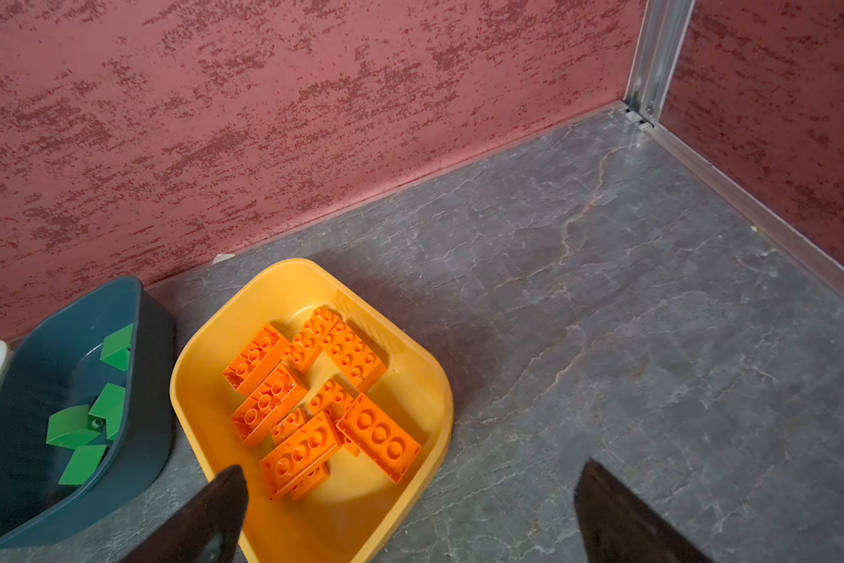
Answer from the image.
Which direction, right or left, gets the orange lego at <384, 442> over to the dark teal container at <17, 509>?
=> left
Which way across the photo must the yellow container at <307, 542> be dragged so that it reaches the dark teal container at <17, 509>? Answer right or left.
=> left
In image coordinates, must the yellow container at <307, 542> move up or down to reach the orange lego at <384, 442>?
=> up
